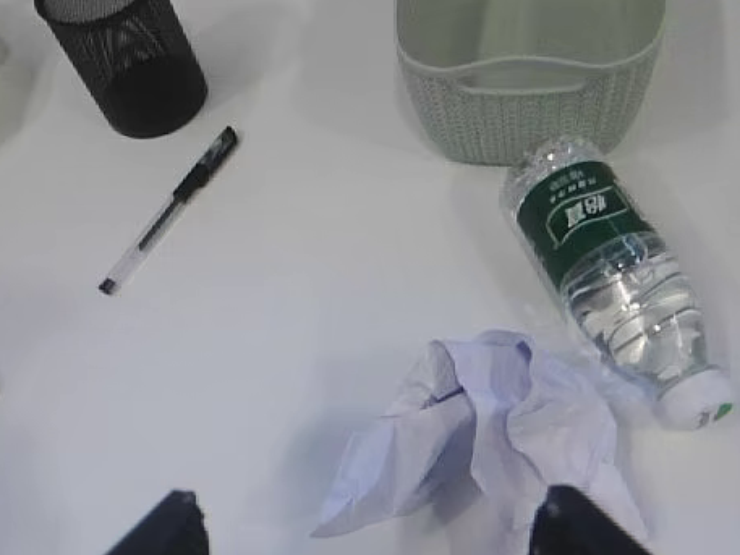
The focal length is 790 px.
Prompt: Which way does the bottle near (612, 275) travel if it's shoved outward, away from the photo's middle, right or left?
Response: Right.

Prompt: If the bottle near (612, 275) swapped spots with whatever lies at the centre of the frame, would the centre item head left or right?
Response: Right.

